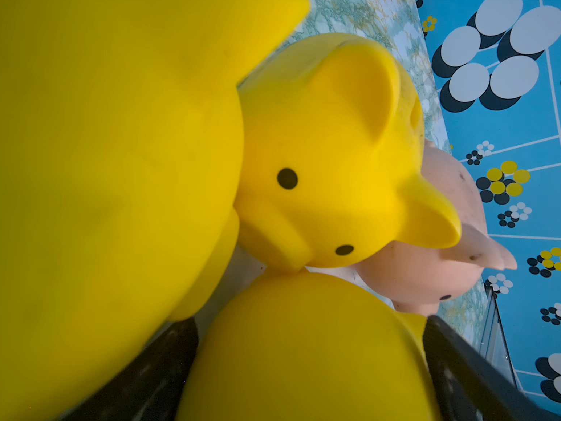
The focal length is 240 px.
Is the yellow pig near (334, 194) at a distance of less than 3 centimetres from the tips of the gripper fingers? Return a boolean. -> False
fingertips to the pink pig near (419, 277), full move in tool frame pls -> 7.6 centimetres to the right, 3.1 centimetres down and 5.6 centimetres forward
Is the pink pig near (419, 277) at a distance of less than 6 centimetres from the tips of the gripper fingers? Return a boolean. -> False
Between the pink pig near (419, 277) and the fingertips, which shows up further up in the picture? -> The pink pig near (419, 277)
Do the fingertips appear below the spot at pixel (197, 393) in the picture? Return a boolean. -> False
